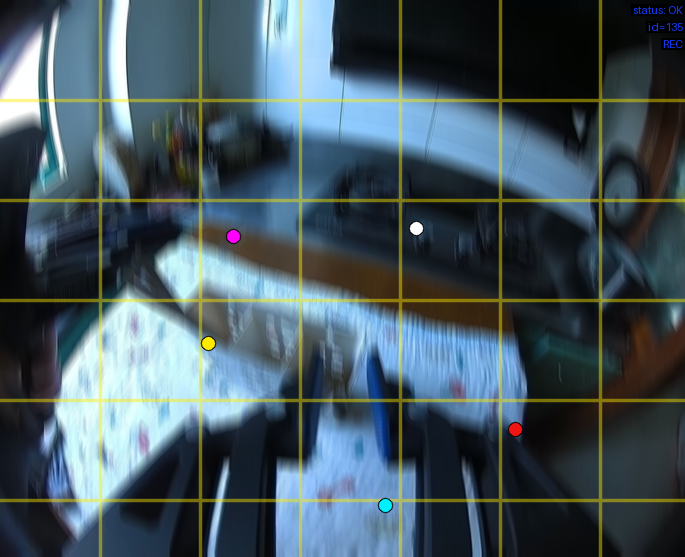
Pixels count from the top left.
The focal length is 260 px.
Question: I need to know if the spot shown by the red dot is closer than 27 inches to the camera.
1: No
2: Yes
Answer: 2

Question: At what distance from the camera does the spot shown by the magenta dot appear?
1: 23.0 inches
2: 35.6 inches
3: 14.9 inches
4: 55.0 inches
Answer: 1

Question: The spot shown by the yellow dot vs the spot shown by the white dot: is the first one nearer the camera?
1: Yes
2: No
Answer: 1

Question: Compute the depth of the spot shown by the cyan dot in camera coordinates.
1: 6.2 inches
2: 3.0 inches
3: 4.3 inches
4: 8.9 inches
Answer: 4

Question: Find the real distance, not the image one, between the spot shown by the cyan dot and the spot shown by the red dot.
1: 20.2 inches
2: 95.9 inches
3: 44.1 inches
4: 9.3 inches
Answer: 4

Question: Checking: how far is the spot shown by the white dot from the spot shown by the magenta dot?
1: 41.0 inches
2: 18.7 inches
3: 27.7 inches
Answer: 2

